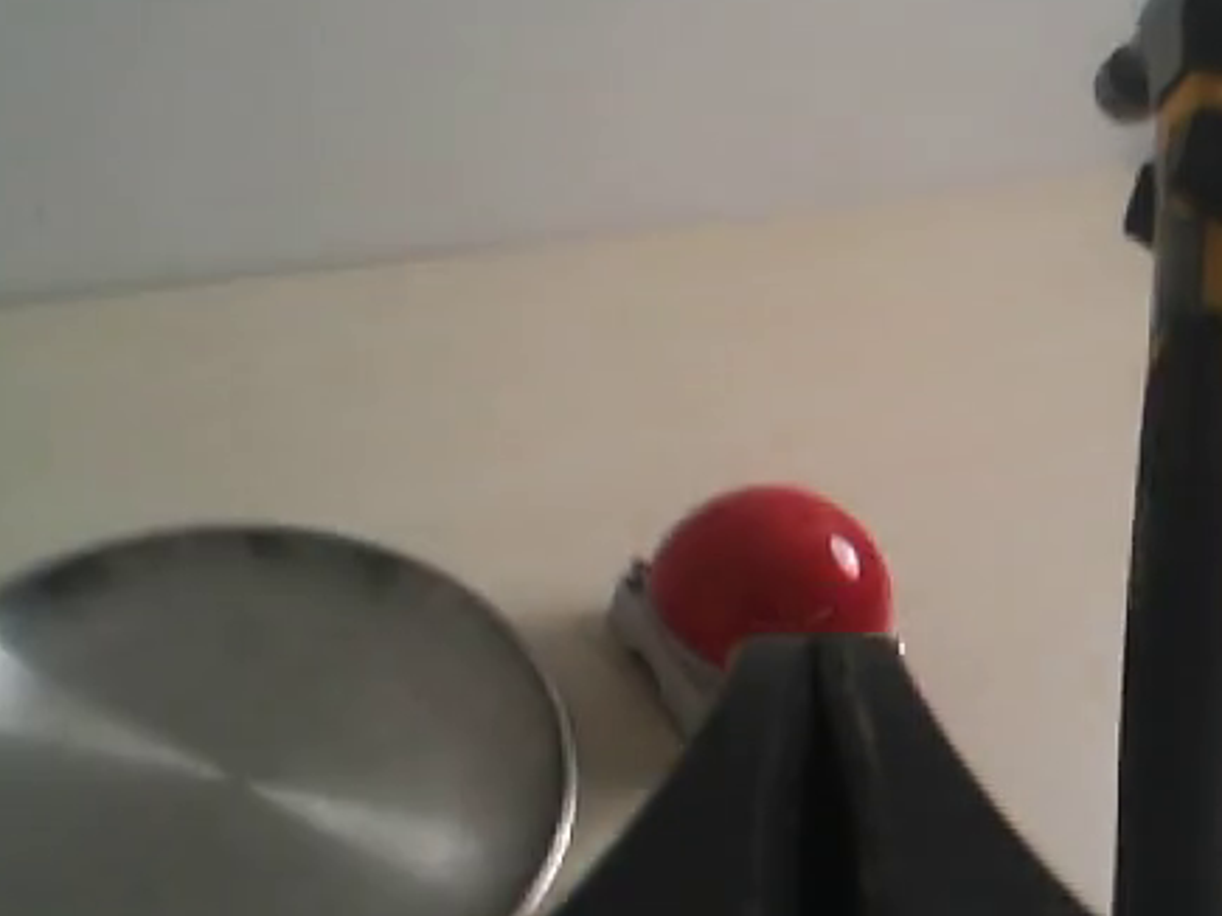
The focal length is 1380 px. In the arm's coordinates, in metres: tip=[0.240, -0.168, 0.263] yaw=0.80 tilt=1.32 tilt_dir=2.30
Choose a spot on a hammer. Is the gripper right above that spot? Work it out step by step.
Hammer: pixel (1186, 63)
Where the gripper would land: below the image
Offset right in the image ≈ 0.104 m
Offset up in the image ≈ 0.257 m
Image right, in the arm's axes = (cos(yaw), sin(yaw)) = (cos(0.80), sin(0.80)) = (0.697, 0.717)
Image up, in the arm's axes = (-sin(yaw), cos(yaw)) = (-0.717, 0.697)
Move = offset right · image right + offset up · image up = 0.104 · (0.697, 0.717) + 0.257 · (-0.717, 0.697) = (-0.112, 0.254) m
Goal = tip + move = (0.240, -0.168) + (-0.112, 0.254) = (0.128, 0.086) m
Length of the move = √((-0.112)² + 0.254²) = 0.278 m
Lined up (within 0.02 m)? 0.278 ≥ 0.02, so no
